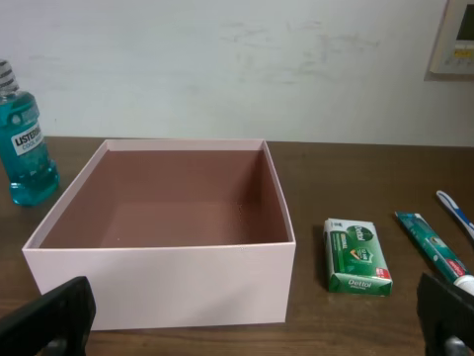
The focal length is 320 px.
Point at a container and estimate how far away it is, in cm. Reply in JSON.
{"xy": [260, 311], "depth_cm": 26.6}
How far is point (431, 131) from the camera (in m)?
0.621
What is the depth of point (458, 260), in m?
0.325
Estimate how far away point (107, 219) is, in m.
0.376
